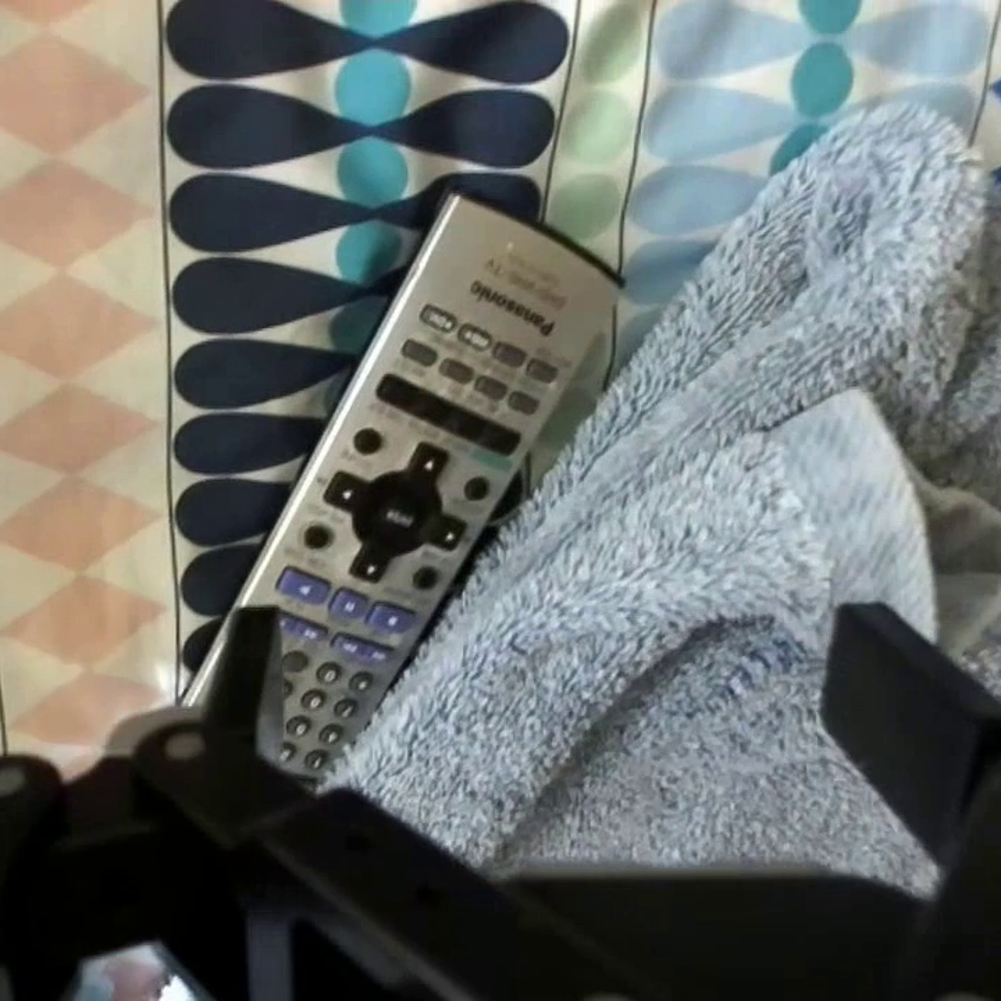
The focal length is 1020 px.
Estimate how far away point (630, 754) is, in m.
0.259
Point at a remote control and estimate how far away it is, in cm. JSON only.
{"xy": [494, 324], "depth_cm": 24.7}
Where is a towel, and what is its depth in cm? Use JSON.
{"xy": [964, 484], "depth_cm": 25.1}
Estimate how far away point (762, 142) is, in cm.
25.1
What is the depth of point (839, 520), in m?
0.216
